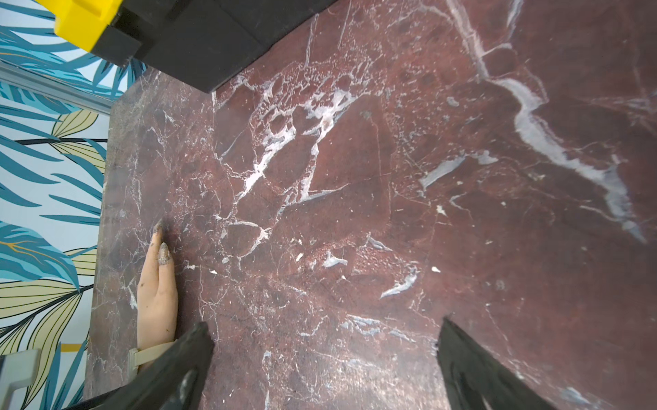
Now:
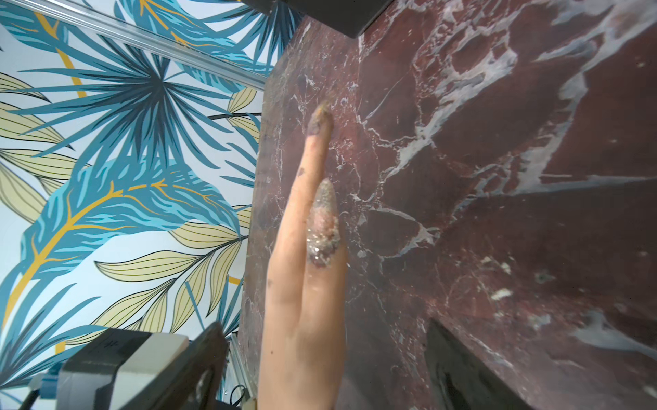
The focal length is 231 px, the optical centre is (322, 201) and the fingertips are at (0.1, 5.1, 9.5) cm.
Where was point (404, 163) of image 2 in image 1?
[249, 188]
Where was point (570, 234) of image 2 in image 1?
[319, 218]
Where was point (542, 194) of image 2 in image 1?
[309, 200]
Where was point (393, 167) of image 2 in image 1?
[242, 191]
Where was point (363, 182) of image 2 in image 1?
[223, 204]
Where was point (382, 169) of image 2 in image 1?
[235, 193]
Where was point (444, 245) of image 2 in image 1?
[273, 237]
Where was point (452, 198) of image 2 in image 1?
[275, 208]
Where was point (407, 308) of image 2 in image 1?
[257, 287]
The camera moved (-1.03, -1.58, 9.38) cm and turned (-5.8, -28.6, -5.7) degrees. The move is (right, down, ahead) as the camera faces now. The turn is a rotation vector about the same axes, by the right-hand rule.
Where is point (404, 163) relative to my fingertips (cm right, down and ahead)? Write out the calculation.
Match in image 1: (249, 188)
Lens distortion: small
Without the rotation = (249, 188) rotated by (5.8, 28.6, 5.7) degrees = (370, 163)
Shift in x = 370 - 404 = -34 px
Pixels from centre = 370 - 322 = 48 px
Depth = (focal length · move right - pixels from centre · move ahead) / shift = (231 · (-1.03) - 48 · 9.38) / (-34) = (-237.93 - 450.24) / (-34) = -688.17 / (-34) = 20.2 cm
Right of the camera ≈ 7.2 cm
Down from the camera ≈ -3.1 cm
From the fingertips = (right, down, depth) - fingertips = (7.2, -3.1, 20.2) - (0.1, 5.1, 9.5) = (7.1, -8.2, 10.7) cm
Between the fingers? no
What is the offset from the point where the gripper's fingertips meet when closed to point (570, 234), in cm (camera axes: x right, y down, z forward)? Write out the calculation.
Match in image 1: (319, 218)
Lens distortion: small
Without the rotation = (319, 218) rotated by (5.8, 28.6, 5.7) degrees = (443, 201)
Shift in x = 443 - 570 = -127 px
Pixels from centre = 443 - 322 = 121 px
Depth = (focal length · move right - pixels from centre · move ahead) / shift = (231 · (-1.03) - 121 · 9.38) / (-127) = (-237.93 - 1134.98) / (-127) = -1372.91 / (-127) = 10.8 cm
Right of the camera = (x - centre x) · depth / focal length = (570 - 322) · 10.8 / 231 = 11.6 cm
Down from the camera = (y - centre y) · depth / focal length = (234 - 201) · 10.8 / 231 = 1.5 cm
From the fingertips = (right, down, depth) - fingertips = (11.6, 1.5, 10.8) - (0.1, 5.1, 9.5) = (11.5, -3.6, 1.3) cm
Between the fingers? no
